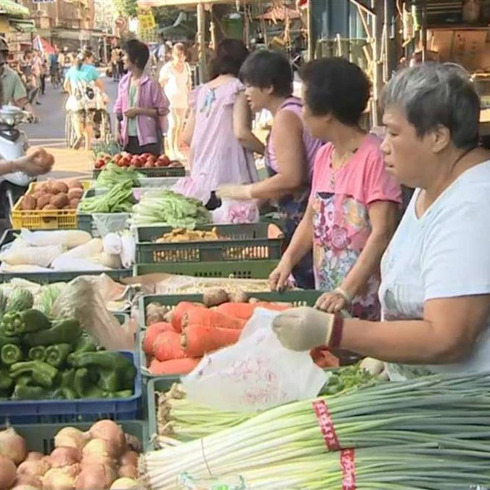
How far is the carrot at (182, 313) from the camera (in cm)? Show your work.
Endpoints: (173, 328), (202, 304)
Actual span ≈ 15.2 cm
Span in the image = √((202 - 173)² + (328 - 304)²) = 38 px
Focal length ≈ 930 px
Distance = focal length × actual span / span in the image = 930 × 15.2 / 38 = 372.0 cm
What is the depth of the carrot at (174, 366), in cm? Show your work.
Endpoints: (147, 368), (197, 365)
Actual span ≈ 18.2 cm
Span in the image = √((197 - 147)² + (368 - 365)²) = 50 px
Distance = focal length × actual span / span in the image = 930 × 18.2 / 50 = 338.5 cm
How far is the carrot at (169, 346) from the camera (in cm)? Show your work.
Endpoints: (151, 354), (186, 354)
Actual span ≈ 13.4 cm
Span in the image = 186 - 151 = 35 px
Distance = focal length × actual span / span in the image = 930 × 13.4 / 35 = 356.1 cm
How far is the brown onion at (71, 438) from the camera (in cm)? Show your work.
Endpoints: (54, 436), (88, 439)
Actual span ≈ 10.5 cm
Span in the image = √((88 - 54)² + (439 - 436)²) = 34 px
Distance = focal length × actual span / span in the image = 930 × 10.5 / 34 = 287.2 cm
